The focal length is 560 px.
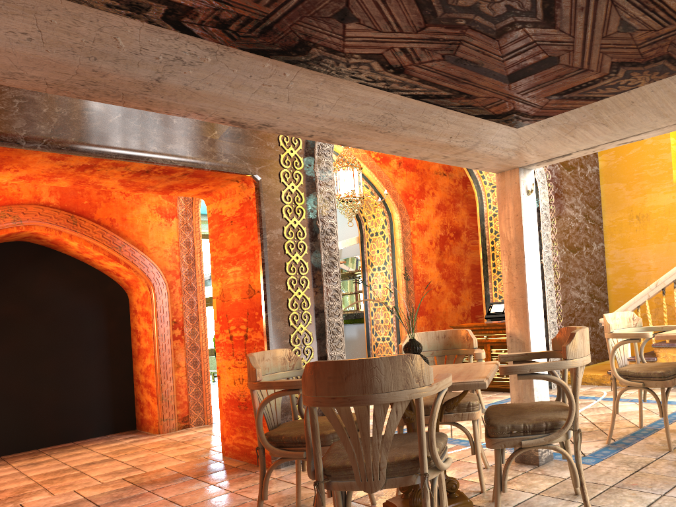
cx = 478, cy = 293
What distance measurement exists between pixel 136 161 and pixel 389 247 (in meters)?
6.35

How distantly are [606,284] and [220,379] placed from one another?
21.3ft

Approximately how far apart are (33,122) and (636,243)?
8121 mm

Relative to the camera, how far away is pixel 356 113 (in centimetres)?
315

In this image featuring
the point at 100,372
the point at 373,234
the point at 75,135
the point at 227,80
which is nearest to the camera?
the point at 227,80

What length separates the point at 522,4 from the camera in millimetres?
2258

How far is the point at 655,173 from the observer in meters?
9.30

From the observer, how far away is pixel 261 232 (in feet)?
17.1

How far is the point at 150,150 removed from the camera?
179 inches

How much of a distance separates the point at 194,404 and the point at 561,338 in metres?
5.99

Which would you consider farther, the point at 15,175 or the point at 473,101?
the point at 15,175

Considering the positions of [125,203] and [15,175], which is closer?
[15,175]

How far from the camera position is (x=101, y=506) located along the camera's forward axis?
178 inches

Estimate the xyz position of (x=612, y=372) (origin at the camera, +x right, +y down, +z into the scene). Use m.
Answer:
(1.28, 0.72, 5.13)

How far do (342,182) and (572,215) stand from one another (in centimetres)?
372

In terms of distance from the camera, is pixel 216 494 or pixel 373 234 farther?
pixel 373 234

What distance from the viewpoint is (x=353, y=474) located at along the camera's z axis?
105 inches

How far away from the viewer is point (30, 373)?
7059mm

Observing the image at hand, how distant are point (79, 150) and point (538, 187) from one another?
576 cm

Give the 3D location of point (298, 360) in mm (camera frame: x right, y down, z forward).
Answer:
(-1262, 480, 4071)

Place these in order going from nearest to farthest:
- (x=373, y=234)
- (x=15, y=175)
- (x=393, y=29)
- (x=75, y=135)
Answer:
1. (x=393, y=29)
2. (x=75, y=135)
3. (x=15, y=175)
4. (x=373, y=234)

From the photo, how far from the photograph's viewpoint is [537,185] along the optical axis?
853 centimetres

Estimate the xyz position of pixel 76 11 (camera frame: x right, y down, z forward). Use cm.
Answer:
(-145, -102, 203)
